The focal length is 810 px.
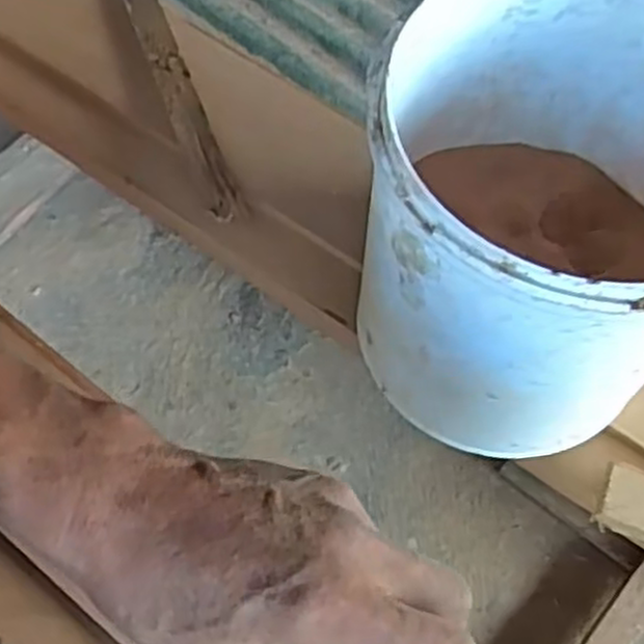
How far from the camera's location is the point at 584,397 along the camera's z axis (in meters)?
0.39

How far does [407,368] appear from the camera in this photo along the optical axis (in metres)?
0.43

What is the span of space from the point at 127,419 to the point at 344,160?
301 millimetres

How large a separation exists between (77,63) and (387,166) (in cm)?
35.5

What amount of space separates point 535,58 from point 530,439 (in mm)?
200

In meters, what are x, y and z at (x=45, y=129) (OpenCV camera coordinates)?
(-0.198, -0.137, 0.596)

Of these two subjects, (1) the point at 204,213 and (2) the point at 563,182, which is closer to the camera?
(2) the point at 563,182

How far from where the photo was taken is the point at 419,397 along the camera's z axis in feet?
1.45

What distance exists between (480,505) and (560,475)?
92.9cm

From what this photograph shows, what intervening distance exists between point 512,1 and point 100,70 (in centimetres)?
31.2

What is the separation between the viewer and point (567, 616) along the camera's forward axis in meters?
1.27

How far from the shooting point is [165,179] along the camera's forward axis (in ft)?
1.78

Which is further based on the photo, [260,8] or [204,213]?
[260,8]

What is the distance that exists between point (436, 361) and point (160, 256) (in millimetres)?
1235

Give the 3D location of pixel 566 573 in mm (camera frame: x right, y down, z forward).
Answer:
(400, 411, 1295)

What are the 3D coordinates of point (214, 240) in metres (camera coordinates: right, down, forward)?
(-0.071, -0.053, 0.541)

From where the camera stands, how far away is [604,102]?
17.31 inches

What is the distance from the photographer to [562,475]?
46.5 centimetres

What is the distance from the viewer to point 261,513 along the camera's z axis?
263mm

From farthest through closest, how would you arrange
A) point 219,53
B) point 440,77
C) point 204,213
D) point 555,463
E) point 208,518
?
1. point 219,53
2. point 204,213
3. point 555,463
4. point 440,77
5. point 208,518

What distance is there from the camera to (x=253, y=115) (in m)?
0.56

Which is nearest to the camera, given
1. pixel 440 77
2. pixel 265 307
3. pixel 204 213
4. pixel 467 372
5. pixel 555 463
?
pixel 467 372

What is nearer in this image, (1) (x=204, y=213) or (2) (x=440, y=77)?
(2) (x=440, y=77)
